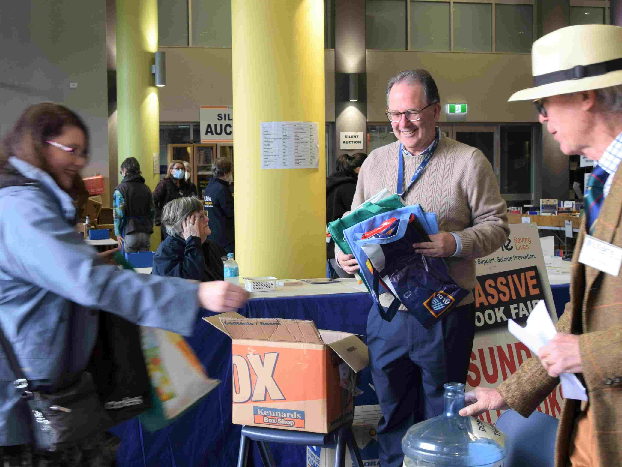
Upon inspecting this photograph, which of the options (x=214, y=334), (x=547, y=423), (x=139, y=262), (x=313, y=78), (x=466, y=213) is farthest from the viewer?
(x=139, y=262)

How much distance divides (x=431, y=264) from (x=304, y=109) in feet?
7.24

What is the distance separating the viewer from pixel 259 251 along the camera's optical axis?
4.19m

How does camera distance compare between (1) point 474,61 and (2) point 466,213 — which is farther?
(1) point 474,61

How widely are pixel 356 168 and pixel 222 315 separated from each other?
9.56 feet

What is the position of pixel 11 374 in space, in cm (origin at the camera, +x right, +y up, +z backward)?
(-65, -31, -143)

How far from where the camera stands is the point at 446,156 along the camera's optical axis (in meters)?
2.32

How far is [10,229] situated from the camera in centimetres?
139

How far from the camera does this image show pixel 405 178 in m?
2.38

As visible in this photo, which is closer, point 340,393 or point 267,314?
point 340,393

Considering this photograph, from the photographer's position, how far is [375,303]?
7.49ft

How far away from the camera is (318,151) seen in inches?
166

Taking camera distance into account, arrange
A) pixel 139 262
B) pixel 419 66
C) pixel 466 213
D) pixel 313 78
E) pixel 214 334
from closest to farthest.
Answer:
1. pixel 466 213
2. pixel 214 334
3. pixel 313 78
4. pixel 139 262
5. pixel 419 66

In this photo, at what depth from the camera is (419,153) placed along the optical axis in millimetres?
2354

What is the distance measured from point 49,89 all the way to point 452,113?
8075 millimetres

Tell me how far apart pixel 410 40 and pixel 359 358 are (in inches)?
479

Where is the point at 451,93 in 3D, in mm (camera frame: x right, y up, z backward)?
(2910, 2902, -13609)

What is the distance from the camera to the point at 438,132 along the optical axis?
2.40 m

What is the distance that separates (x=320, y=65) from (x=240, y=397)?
2.46 metres

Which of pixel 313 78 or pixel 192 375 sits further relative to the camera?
pixel 313 78

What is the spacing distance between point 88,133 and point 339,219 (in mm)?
1000

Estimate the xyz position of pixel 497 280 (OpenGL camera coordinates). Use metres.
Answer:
(0.94, -0.24, -3.33)

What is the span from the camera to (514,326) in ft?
4.40
